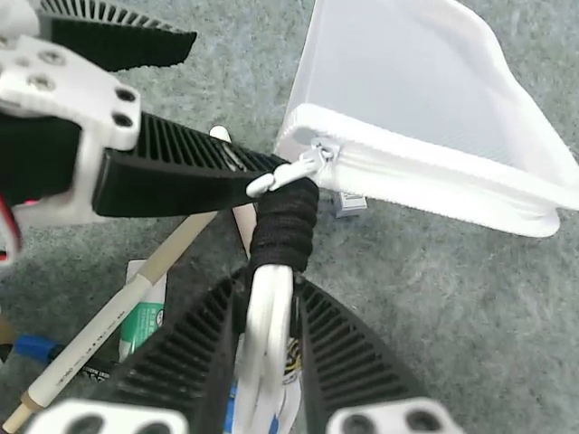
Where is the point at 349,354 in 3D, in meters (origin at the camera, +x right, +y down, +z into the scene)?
(0.012, 0.032, 0.096)

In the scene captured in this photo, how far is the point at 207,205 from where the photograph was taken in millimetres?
133

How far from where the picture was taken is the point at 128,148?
0.111 meters

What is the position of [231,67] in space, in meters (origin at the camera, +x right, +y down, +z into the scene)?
(-0.045, -0.100, 0.273)

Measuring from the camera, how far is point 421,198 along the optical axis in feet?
0.526

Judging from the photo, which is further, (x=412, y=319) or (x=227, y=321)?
(x=412, y=319)

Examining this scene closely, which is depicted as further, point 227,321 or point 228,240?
point 228,240

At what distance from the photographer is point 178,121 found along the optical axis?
25.5cm

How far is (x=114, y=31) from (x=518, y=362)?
0.865ft

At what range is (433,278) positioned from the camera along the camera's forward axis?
0.244 meters

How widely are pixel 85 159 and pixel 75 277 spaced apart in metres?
0.135

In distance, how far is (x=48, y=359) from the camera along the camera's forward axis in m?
0.199

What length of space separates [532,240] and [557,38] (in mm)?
182

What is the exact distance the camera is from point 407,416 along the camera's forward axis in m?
0.075

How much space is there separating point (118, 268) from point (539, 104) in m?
0.307

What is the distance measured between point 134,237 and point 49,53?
136 mm

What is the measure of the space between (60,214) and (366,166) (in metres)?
0.103

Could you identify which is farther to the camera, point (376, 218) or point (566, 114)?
point (566, 114)

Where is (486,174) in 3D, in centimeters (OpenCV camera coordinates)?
(6.9, -1.6, 15.0)

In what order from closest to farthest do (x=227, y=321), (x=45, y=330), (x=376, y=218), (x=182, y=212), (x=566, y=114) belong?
(x=227, y=321) < (x=182, y=212) < (x=45, y=330) < (x=376, y=218) < (x=566, y=114)

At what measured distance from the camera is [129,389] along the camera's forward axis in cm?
8.0

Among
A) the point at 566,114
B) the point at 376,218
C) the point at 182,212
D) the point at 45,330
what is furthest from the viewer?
the point at 566,114

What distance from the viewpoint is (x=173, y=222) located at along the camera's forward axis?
0.235 m
